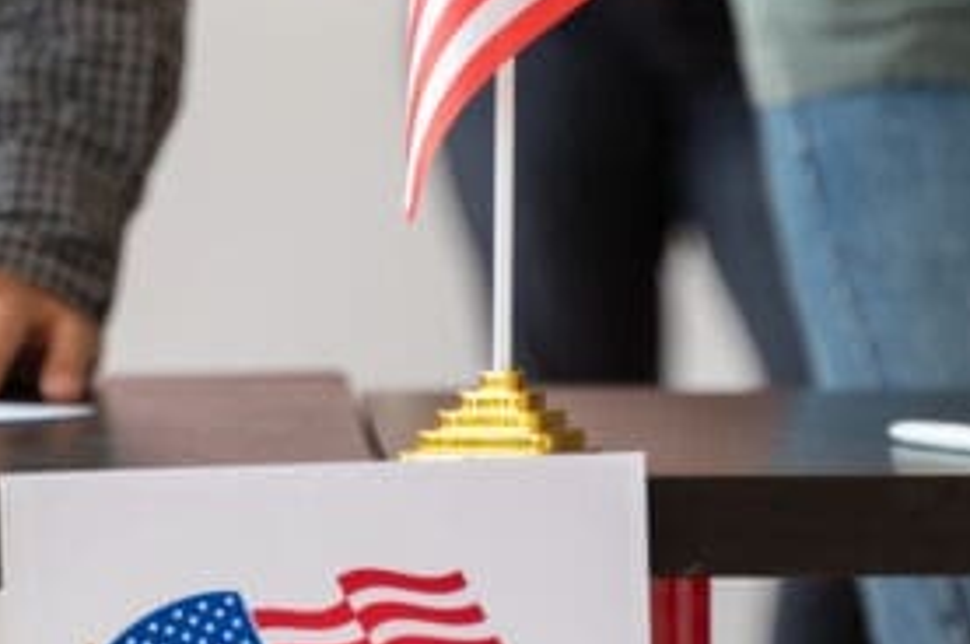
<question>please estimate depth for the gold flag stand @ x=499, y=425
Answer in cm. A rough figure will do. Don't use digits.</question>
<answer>two hundred fifteen centimetres</answer>
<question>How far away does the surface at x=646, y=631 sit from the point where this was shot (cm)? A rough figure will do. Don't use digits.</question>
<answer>two hundred ten centimetres</answer>
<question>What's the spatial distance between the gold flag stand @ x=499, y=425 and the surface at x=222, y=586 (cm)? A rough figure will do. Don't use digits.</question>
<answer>thirteen centimetres</answer>
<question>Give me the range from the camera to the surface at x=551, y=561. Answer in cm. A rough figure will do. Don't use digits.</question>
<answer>two hundred ten centimetres</answer>
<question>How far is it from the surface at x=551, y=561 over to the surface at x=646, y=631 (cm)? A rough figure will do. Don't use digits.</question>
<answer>four centimetres</answer>
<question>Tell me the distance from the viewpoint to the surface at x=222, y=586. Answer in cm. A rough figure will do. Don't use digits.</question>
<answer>two hundred nine centimetres</answer>
